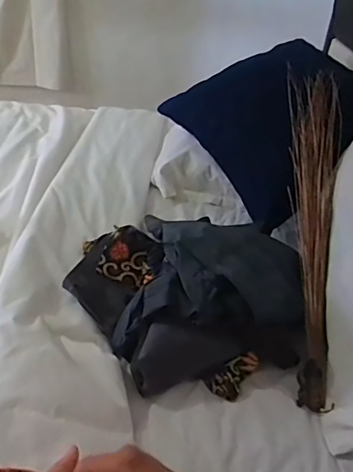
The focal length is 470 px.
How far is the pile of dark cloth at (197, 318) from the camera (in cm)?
79.1
